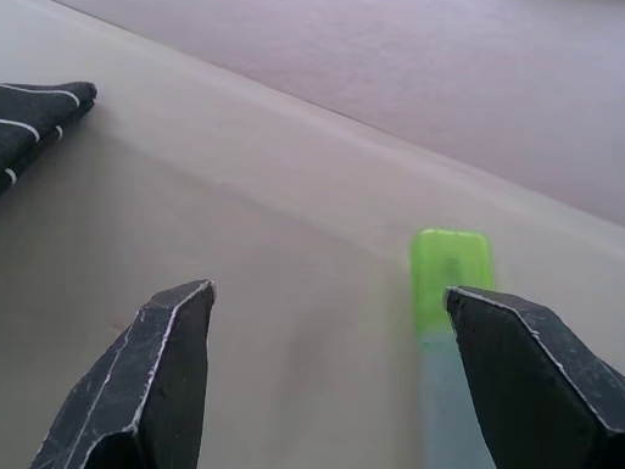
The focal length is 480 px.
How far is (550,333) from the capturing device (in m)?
0.073

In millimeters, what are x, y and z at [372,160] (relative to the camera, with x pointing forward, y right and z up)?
(179, 22, 27)

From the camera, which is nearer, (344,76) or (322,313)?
(322,313)

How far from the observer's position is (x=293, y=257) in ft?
0.500

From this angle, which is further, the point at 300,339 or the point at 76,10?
the point at 76,10

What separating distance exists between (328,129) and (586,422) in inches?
5.59

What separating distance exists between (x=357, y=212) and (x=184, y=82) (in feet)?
0.288

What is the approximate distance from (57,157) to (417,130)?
132 millimetres

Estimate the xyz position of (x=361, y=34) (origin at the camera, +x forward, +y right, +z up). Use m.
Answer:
(0.216, 0.022, 0.089)

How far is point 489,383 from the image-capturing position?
0.082 meters

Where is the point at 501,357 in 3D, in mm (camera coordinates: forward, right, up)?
(80, 31, -20)

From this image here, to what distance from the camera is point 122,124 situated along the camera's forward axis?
173mm

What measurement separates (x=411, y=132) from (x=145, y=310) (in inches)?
5.54

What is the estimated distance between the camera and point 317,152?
6.99 inches

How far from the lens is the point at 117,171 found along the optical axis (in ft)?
0.533

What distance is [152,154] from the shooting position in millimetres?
169

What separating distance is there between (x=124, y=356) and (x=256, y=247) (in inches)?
3.49

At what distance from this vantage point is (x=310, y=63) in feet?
0.666

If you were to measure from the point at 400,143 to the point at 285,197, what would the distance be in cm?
5.2

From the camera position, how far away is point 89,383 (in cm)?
6.2
